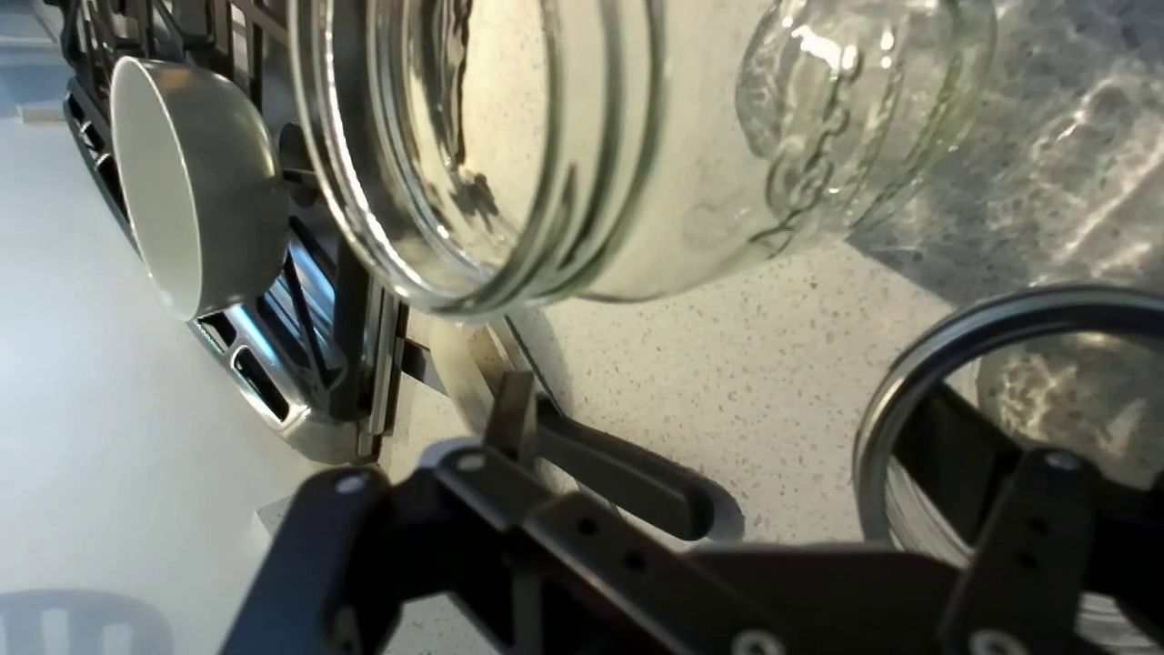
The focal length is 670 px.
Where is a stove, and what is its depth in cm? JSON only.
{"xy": [301, 344], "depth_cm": 53.4}
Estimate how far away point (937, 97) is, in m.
0.163
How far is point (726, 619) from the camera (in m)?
0.073
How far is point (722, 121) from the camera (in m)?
0.111
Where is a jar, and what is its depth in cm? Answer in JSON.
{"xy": [592, 148], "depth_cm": 9.6}
